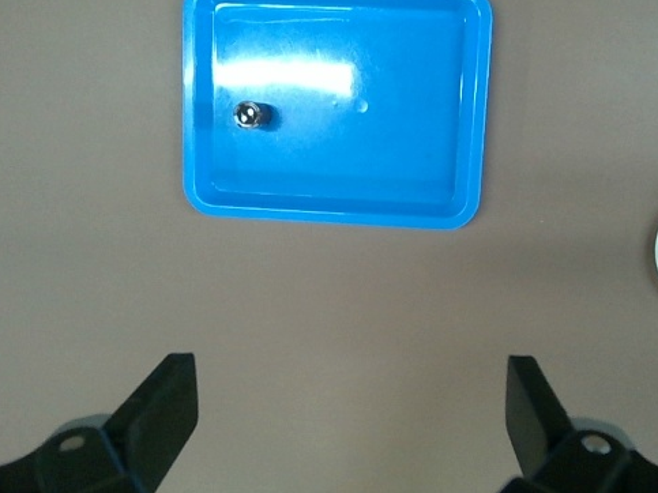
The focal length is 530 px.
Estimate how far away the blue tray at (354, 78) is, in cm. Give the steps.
Actual size ≈ 33.1 cm
Edge pixels: (185, 91), (485, 108)
Size in pixels = √((485 − 185)² + (108 − 91)²) = 300 px
Depth = focal length × actual size ÷ size in pixels = 530 × 33.1 ÷ 300 = 58.5 cm
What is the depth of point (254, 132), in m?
0.613
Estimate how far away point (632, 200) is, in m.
0.602
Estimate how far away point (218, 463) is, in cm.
67.5
